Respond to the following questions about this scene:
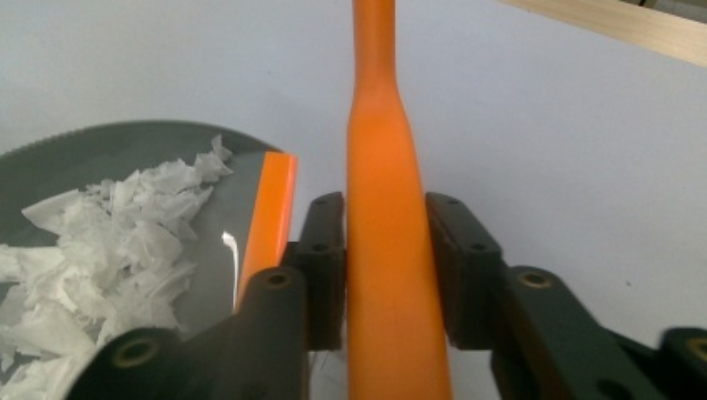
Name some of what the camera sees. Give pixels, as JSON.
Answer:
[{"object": "orange brush", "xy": [384, 207]}]

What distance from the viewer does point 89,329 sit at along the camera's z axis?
0.463ft

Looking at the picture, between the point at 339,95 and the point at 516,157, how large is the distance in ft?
0.364

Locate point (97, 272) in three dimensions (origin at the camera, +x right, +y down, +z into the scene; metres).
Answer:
(-0.110, 0.031, 0.154)

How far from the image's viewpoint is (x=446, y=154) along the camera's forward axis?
0.651 ft

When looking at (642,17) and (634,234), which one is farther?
(642,17)

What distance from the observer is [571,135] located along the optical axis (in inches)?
8.00

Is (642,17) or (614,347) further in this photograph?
(642,17)

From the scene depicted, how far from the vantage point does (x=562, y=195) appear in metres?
0.181

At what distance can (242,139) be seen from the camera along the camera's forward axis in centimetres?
20.7

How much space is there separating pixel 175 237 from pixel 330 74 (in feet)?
0.465

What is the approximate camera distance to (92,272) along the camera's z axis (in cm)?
15.4

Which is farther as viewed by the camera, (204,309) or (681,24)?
(681,24)

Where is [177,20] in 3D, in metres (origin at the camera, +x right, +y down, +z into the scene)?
(-0.140, -0.142, 0.287)

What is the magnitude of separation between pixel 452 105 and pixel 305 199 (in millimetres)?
107

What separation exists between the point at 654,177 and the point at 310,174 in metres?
0.178

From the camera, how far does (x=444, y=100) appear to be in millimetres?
223

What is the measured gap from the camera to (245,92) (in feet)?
0.768
